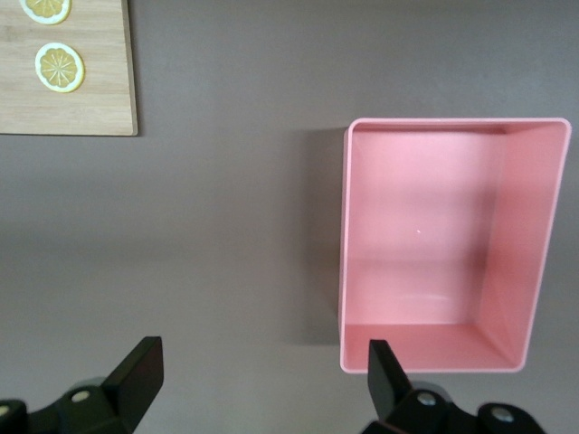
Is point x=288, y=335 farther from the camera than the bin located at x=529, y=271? yes
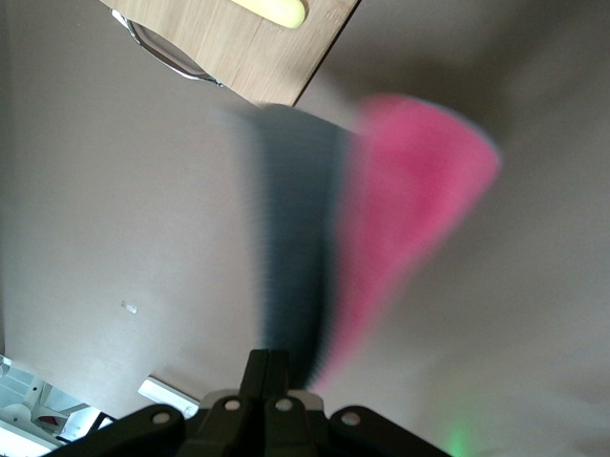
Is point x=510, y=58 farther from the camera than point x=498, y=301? no
